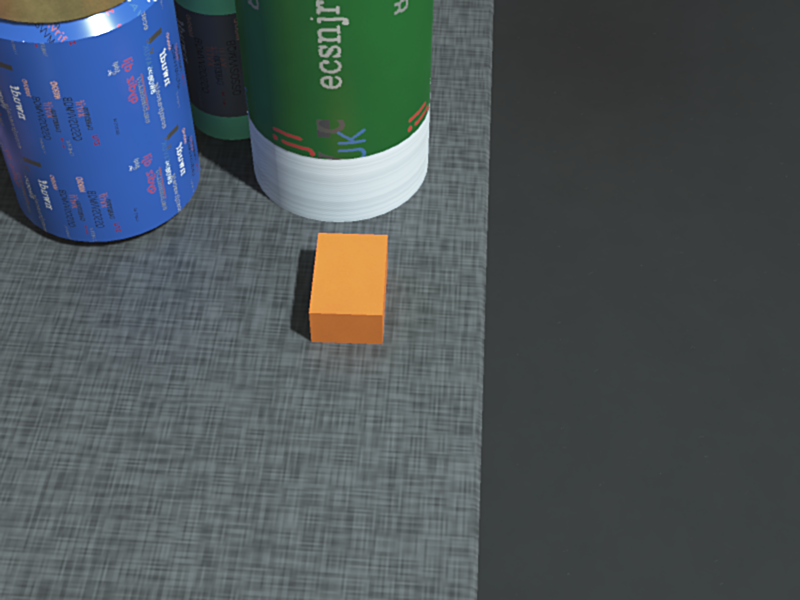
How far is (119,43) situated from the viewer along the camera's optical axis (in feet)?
1.58

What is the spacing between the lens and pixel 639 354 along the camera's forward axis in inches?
54.27

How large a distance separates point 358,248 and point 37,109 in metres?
0.15

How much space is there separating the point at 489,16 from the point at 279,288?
23.7cm

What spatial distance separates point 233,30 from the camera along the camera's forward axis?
1.839 ft

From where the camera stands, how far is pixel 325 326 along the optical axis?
513mm

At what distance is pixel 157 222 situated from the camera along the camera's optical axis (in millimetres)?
558

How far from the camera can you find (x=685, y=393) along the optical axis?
134.1cm

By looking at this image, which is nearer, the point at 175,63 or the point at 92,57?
the point at 92,57

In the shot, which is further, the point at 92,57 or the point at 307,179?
the point at 307,179

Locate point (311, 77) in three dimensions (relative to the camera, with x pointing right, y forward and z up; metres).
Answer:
(-0.038, 0.507, 0.095)

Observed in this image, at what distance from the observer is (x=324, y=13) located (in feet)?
1.58

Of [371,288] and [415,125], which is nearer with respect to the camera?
[371,288]

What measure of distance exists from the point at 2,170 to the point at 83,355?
13.3 centimetres

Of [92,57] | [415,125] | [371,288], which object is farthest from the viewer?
[415,125]

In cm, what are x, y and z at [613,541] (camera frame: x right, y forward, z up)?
(21.9, 121.5, -24.8)

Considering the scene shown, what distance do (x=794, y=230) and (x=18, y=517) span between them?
125.1 cm

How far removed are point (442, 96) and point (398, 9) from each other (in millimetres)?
145

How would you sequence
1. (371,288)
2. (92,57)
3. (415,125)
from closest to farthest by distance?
1. (92,57)
2. (371,288)
3. (415,125)

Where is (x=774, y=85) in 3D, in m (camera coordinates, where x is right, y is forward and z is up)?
(0.541, 1.710, 0.310)

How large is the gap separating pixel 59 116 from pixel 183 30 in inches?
3.85

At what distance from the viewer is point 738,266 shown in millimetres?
1472

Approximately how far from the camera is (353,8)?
0.48 metres
